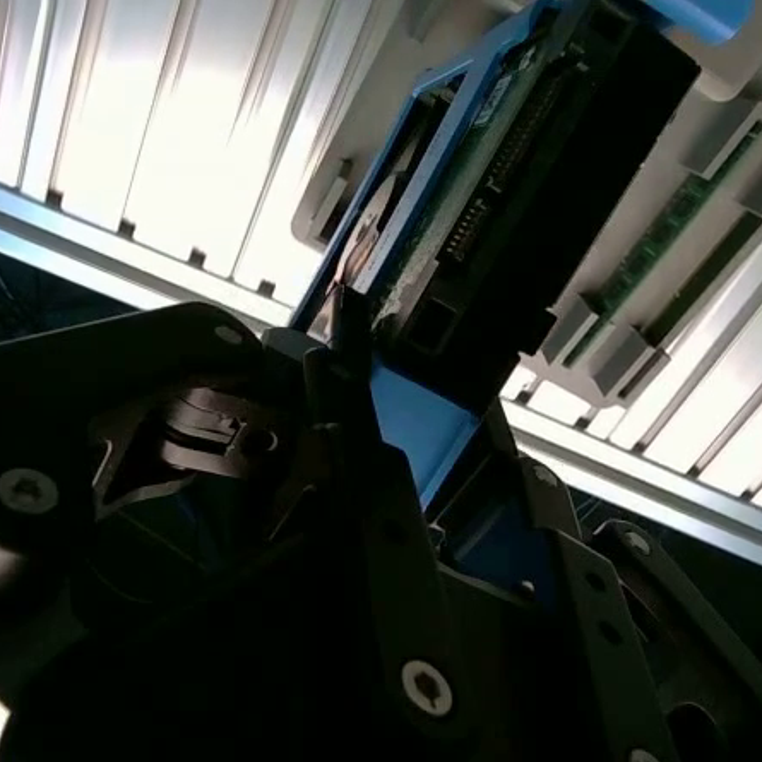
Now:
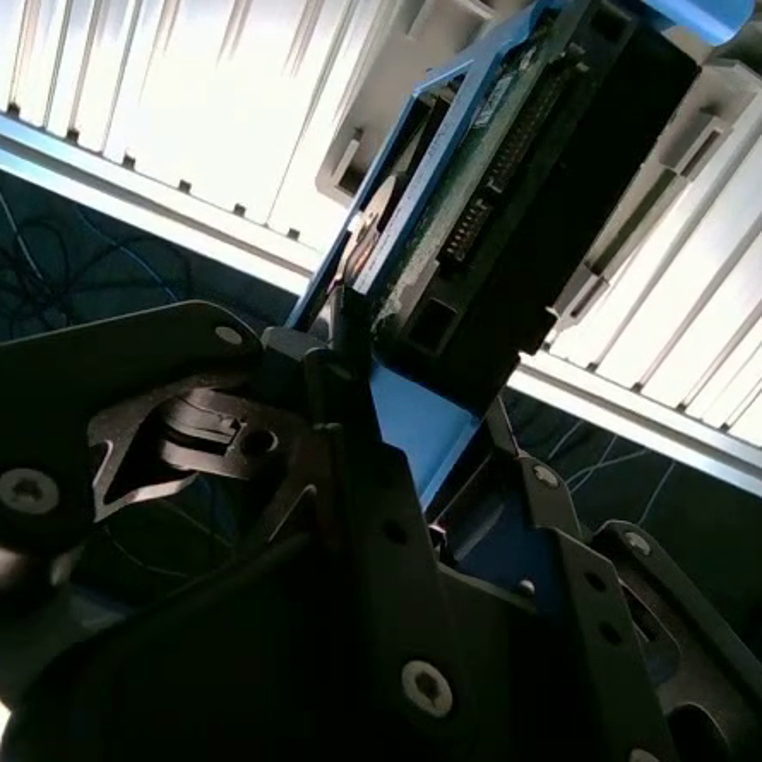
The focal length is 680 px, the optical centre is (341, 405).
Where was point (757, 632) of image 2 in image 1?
out of view
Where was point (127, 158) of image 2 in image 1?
[52, 195]
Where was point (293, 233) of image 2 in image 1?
[265, 287]
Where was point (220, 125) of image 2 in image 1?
[168, 155]
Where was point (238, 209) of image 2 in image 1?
[196, 257]
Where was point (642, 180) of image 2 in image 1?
[714, 227]
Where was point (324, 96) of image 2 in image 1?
[302, 118]
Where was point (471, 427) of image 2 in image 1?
moved
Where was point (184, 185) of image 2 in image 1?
[125, 228]
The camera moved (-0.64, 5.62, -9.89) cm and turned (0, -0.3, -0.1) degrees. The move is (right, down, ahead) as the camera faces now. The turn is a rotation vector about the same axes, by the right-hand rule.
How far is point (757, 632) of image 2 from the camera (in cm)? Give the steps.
In image 1: out of view, so can't triangulate
Depth by eye: about 177.2 cm
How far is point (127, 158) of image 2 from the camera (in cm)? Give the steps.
In image 1: (52, 195)
Lens distortion: small
Without the rotation = (52, 195) rotated by (0, 0.3, 0.1) degrees = (57, 195)
Shift in x = 57 - 127 = -70 px
Pixels from centre = 57 - 341 = -284 px
Depth = (focal length * move right - pixels from centre * move ahead) / shift = (680 * (-0.64) - (-284) * (-9.89)) / (-70) = (-435.2 - 2808.76) / (-70) = -3243.96 / (-70) = 46.3 cm
